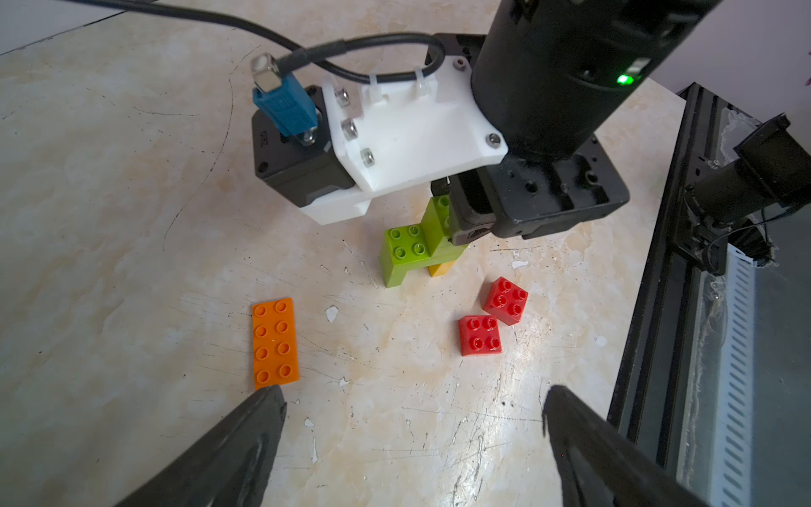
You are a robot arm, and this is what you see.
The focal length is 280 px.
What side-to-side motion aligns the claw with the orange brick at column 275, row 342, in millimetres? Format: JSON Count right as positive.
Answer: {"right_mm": -109}
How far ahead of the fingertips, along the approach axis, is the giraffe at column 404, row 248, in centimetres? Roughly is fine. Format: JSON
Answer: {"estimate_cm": 14}
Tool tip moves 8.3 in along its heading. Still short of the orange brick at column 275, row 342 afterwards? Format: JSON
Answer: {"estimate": false}
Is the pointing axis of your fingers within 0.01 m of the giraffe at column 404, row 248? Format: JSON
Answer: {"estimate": false}
